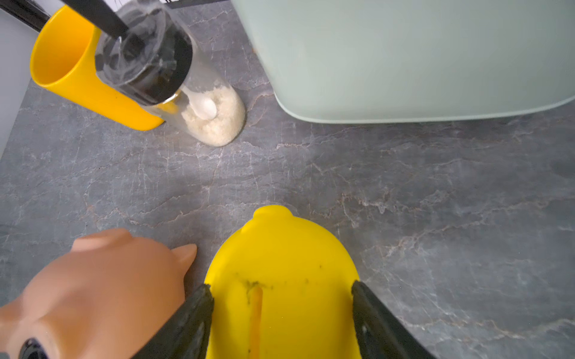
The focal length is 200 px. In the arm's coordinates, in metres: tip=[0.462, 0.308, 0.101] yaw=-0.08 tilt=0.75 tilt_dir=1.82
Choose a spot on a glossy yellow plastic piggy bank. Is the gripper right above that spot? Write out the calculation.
Glossy yellow plastic piggy bank: at (280, 264)
Where the gripper would land: (282, 293)
Gap right in the picture ≈ 0.000 m
Gap up in the picture ≈ 0.012 m
Picture right, in the arm's axes = (cos(yaw), sin(yaw)) = (cos(-0.08), sin(-0.08)) = (0.997, -0.080)
Picture up, in the arm's axes = (-sin(yaw), cos(yaw)) = (0.080, 0.997)
Move = gap right × picture right + gap up × picture up = 0.000 × (0.997, -0.080) + 0.012 × (0.080, 0.997) = (0.001, 0.012) m
Goal = tip + move = (0.462, 0.308) + (0.001, 0.012) = (0.463, 0.320) m
Distance to move = √(0.001² + 0.012²) = 0.012 m
Lined up (within 0.02 m)? 0.012 < 0.02, so yes
